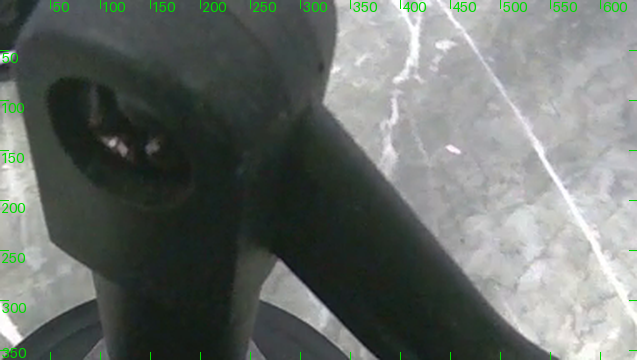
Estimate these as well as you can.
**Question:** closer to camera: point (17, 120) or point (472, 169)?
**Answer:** point (17, 120)

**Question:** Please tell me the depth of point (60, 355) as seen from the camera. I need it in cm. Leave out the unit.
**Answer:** 17.4

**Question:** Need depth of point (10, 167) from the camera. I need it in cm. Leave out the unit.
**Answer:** 21.4

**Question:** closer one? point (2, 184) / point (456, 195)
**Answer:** point (2, 184)

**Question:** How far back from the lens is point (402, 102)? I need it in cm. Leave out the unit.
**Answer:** 27.5

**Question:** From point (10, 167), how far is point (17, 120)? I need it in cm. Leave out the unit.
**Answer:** 1.9

